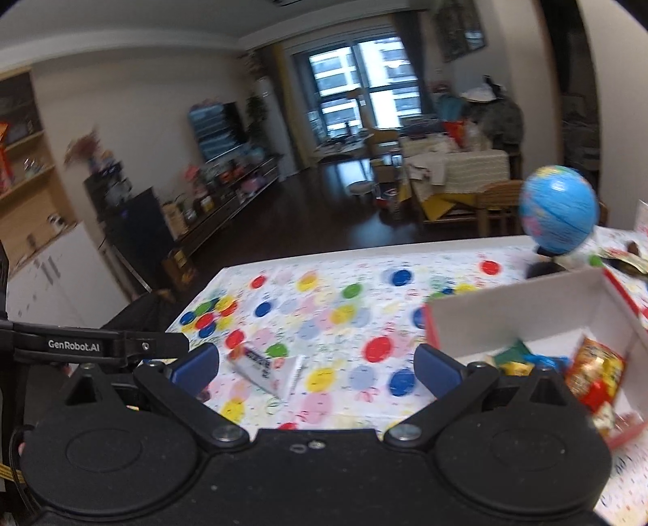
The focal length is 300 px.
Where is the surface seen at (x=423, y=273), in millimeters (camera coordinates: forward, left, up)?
(549, -199, 6)

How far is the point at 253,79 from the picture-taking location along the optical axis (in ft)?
13.206

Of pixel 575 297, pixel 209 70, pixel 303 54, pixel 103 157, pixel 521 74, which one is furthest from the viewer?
pixel 303 54

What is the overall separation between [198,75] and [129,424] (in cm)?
425.2

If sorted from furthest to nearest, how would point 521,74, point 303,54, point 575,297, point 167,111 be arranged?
point 303,54, point 167,111, point 521,74, point 575,297

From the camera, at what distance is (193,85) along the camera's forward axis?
297.7 cm

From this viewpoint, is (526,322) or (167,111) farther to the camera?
(167,111)

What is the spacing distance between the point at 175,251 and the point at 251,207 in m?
1.660

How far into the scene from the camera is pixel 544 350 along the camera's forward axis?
0.322m

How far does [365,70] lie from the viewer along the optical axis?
3864 mm

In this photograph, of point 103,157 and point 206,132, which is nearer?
point 103,157

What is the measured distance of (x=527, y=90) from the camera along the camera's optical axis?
1312 millimetres

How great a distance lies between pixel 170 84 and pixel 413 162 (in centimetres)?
285.5

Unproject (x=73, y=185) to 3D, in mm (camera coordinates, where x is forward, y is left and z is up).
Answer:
(1719, 1926, 713)

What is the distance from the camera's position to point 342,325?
49.4 centimetres

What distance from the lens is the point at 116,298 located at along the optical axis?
182.8 centimetres

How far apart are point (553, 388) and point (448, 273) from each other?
1.621ft

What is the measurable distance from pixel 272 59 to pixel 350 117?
159.3 cm

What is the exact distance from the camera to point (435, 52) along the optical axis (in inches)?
128.00

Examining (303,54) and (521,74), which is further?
(303,54)

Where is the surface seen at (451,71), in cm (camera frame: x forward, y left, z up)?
(292.6, -170.4, 261.1)

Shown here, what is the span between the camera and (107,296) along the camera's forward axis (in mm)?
1749

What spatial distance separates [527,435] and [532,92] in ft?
7.255
